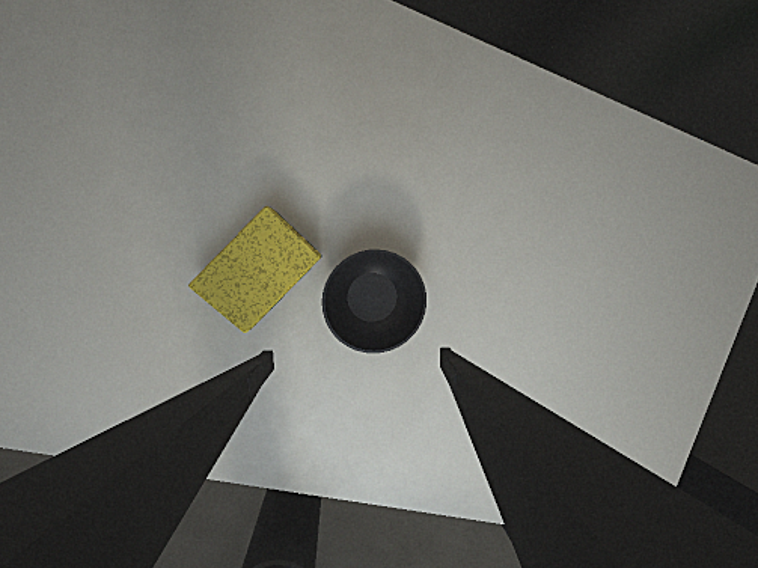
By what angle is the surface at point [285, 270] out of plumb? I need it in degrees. About 90 deg.
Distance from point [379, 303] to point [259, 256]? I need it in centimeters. About 13 centimeters.
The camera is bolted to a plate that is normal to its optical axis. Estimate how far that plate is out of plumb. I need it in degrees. About 81 deg.
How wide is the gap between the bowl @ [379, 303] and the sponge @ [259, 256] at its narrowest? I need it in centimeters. About 2 centimeters.
